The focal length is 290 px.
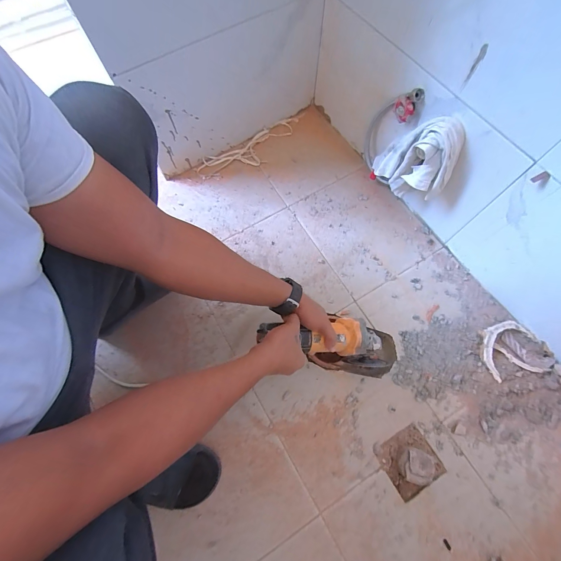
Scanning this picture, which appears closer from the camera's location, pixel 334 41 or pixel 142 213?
pixel 142 213

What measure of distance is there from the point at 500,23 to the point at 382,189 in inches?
15.47

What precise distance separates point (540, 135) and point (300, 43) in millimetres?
574

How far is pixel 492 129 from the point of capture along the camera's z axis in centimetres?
49.1

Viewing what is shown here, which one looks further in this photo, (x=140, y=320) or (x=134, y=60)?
(x=140, y=320)

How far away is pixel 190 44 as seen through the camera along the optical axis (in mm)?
597

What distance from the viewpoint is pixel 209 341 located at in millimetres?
655

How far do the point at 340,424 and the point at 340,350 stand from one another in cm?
16.1

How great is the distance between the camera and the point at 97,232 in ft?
1.05

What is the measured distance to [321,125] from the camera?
2.956 feet

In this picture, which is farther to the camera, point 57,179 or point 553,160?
point 553,160

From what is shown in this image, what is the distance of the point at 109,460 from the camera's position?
0.26 m

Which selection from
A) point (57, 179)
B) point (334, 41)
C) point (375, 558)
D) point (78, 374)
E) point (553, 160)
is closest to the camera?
point (57, 179)

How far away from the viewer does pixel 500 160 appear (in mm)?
505

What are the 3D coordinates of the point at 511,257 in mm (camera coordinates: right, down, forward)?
(468, -46, 595)

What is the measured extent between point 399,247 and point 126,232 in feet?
2.03

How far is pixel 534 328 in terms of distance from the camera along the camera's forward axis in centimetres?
63.5

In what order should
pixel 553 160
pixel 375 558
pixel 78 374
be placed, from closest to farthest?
pixel 78 374
pixel 553 160
pixel 375 558

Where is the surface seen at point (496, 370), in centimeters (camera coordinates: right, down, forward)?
(45.4, 19.0, 61.7)

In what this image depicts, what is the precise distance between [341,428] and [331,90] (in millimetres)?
874

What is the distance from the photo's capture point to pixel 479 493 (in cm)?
56.6

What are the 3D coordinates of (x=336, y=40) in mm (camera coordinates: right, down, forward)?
(137, -584, 712)

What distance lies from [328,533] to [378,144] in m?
0.84
